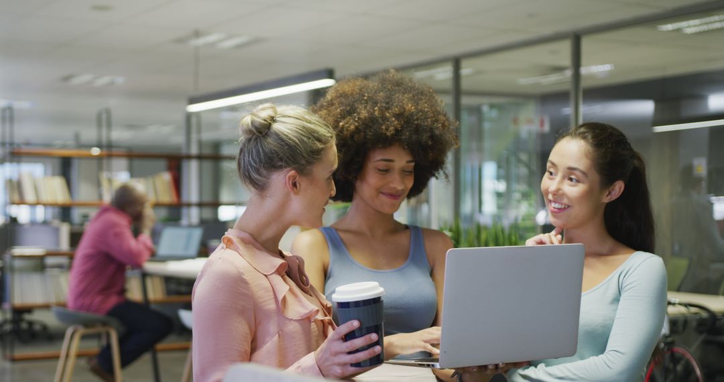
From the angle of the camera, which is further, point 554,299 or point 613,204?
point 613,204

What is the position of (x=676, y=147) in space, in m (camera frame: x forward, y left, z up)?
(4.73, -1.89, 0.26)

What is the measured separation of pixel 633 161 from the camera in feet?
6.53

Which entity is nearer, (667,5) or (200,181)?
(667,5)

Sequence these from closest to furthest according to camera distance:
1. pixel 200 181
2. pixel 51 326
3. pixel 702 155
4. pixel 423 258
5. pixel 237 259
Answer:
pixel 237 259 < pixel 423 258 < pixel 702 155 < pixel 51 326 < pixel 200 181

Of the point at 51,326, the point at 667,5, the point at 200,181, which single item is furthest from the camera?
the point at 200,181

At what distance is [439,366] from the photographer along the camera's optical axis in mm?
1461

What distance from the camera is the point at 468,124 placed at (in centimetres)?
653

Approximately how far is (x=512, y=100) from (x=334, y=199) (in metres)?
4.20

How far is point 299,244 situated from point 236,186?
14207 millimetres

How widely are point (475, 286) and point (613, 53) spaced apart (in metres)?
4.12

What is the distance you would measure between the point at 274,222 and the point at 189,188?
963 cm

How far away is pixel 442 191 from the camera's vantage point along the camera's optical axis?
700 centimetres

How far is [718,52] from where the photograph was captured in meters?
4.42

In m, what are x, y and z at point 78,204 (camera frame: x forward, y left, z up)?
(7.03, 2.54, -0.12)

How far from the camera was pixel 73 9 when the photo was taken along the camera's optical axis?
600cm

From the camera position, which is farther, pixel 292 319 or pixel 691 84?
pixel 691 84

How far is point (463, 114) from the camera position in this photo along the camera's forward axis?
6.56 metres

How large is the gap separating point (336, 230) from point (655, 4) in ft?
15.0

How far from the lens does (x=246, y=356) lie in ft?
4.58

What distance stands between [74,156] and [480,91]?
3.65 meters

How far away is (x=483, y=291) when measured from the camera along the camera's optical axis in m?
1.46

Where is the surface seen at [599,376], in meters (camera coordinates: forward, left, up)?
(1.66, -0.50, -0.39)
